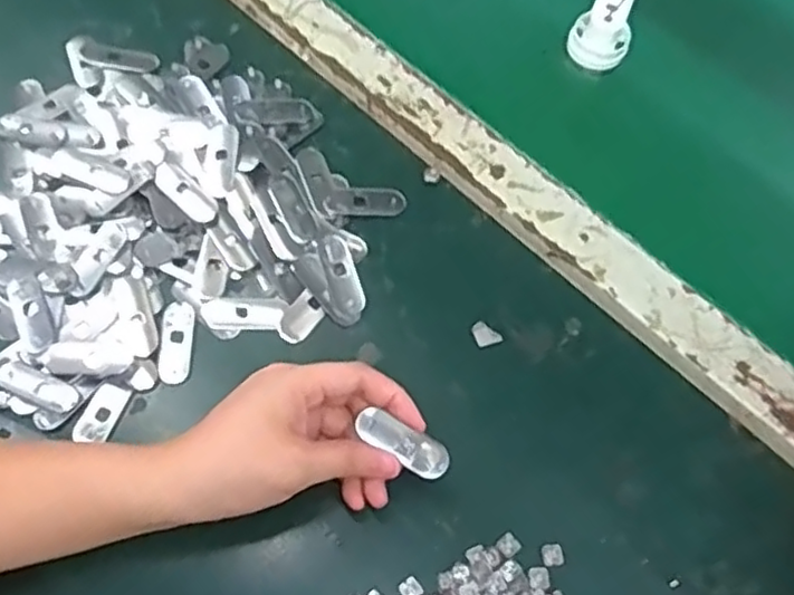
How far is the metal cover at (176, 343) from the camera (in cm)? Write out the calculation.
Opposite edges: (179, 302), (173, 386)
Physical span ~ 4.9 cm
Span in the image = sqrt((179 - 173)**2 + (386 - 302)**2) = 84 px
Focal length ~ 730 px
Depth = focal length * physical span / span in the image = 730 * 4.9 / 84 = 42.6 cm
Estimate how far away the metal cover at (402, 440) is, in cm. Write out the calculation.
Opposite edges: (358, 413), (447, 472)
Physical span ~ 5.3 cm
Span in the image = sqrt((447 - 358)**2 + (472 - 413)**2) = 107 px
Depth = focal length * physical span / span in the image = 730 * 5.3 / 107 = 36.2 cm
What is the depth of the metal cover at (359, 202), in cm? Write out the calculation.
Opposite edges: (323, 202), (407, 204)
Physical span ~ 5.3 cm
Span in the image = sqrt((407 - 323)**2 + (204 - 202)**2) = 84 px
Depth = focal length * physical span / span in the image = 730 * 5.3 / 84 = 46.1 cm
